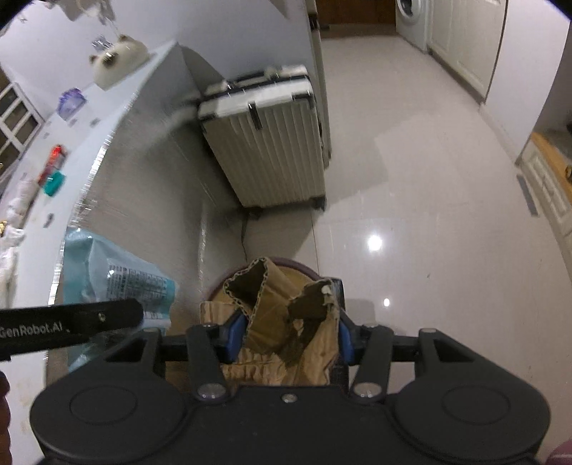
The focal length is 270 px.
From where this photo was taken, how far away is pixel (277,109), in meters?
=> Approx. 0.659 meters.
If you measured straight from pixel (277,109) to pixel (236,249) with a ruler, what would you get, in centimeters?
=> Approx. 50.5 centimeters.
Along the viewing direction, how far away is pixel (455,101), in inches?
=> Approx. 50.6 inches.
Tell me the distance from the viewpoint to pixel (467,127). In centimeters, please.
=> Approx. 117.3 centimeters.
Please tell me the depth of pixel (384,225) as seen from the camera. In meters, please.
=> Approx. 1.007 meters.
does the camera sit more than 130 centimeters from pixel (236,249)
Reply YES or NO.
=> NO.
